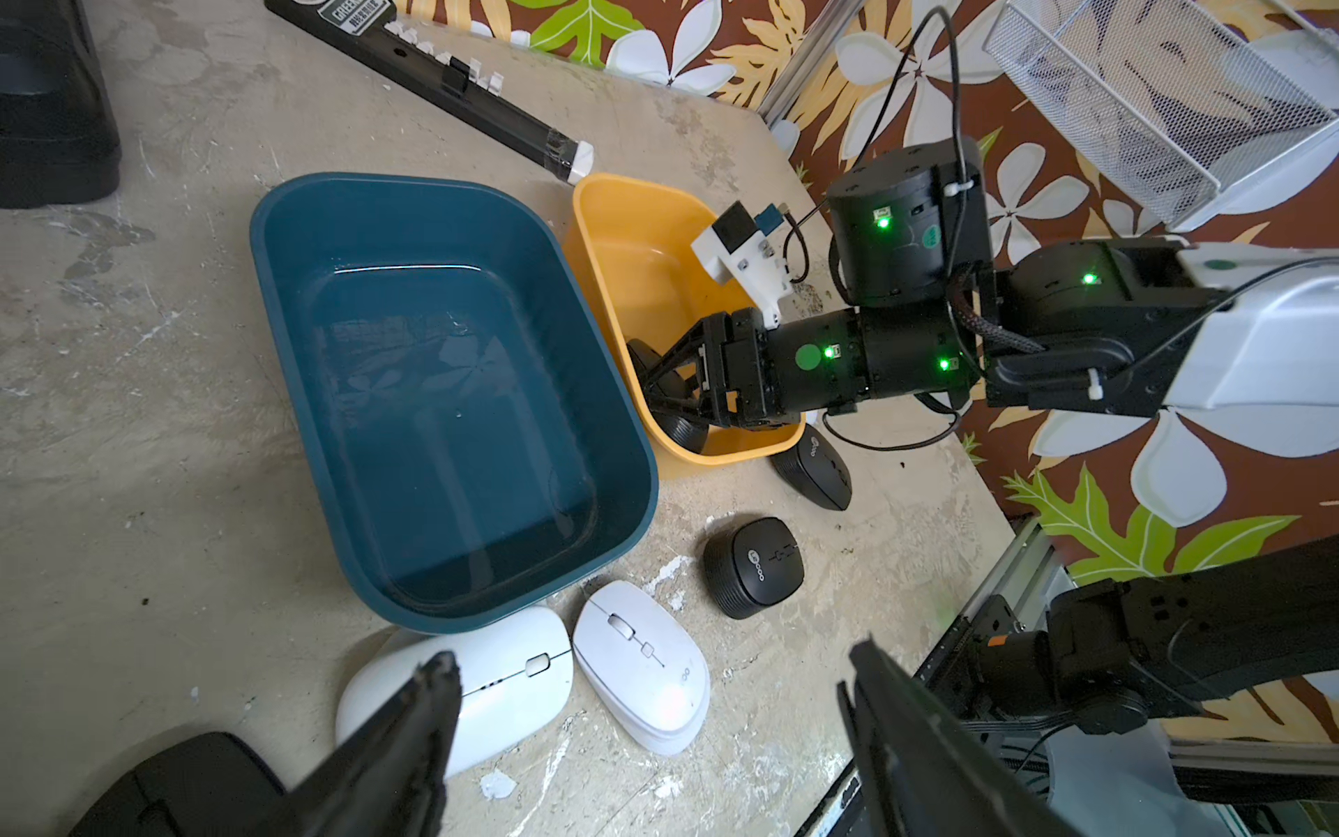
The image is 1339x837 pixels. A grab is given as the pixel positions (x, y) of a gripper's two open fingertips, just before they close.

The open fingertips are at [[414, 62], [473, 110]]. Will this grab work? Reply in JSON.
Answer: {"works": false, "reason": "slips"}

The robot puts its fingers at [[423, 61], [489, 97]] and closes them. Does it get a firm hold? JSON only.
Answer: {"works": true}

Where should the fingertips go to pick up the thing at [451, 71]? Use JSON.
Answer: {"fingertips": [[441, 61], [482, 90]]}

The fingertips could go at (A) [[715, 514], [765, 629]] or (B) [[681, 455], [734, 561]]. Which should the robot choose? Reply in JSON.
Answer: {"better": "A", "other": "finger_hits_object"}

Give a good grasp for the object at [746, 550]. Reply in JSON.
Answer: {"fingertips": [[734, 513], [771, 621]]}

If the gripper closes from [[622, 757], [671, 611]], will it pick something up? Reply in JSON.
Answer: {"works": true}

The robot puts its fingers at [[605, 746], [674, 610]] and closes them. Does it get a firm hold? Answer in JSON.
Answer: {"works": true}

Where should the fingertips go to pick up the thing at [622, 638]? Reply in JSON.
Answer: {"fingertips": [[597, 735], [669, 603]]}

